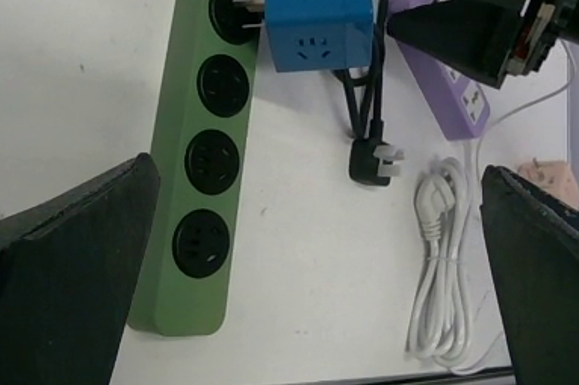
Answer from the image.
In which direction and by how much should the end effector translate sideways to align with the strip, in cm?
It's 7.5 cm left.

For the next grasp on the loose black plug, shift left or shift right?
Confirmed: right.

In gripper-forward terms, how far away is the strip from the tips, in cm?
9.2 cm along the approach axis.

